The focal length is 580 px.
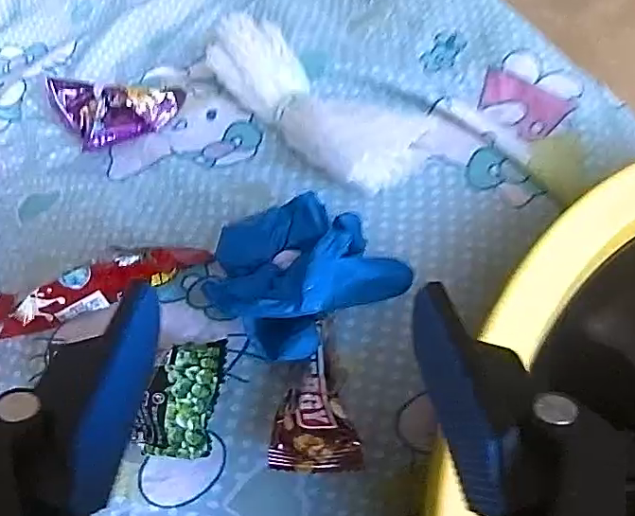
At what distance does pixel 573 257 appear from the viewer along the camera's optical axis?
182 mm

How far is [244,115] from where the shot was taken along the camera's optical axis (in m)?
0.31

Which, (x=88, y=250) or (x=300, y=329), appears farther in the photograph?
(x=88, y=250)

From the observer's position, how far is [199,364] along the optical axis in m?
0.22

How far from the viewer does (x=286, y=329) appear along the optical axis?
7.90 inches

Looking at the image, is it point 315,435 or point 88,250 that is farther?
point 88,250

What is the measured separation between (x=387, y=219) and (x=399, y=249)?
0.02m

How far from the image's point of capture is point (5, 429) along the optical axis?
7.3cm

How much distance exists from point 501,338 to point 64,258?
0.692 feet

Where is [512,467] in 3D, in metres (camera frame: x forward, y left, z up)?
(0.077, -0.028, -0.031)

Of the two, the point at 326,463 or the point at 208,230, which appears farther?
the point at 208,230

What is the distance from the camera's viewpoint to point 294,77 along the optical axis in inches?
11.26

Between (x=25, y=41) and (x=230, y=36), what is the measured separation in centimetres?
22.9

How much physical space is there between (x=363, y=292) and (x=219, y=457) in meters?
0.08

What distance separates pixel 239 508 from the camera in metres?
0.20

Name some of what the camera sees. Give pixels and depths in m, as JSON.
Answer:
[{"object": "crumpled blue glove", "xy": [301, 269], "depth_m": 0.199}, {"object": "brown wrapper", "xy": [314, 420], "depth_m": 0.200}, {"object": "green snack packet", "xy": [188, 397], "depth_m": 0.204}]

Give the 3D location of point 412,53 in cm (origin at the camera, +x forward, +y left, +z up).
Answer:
(30.8, -5.4, 11.3)

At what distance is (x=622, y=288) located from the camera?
0.678ft
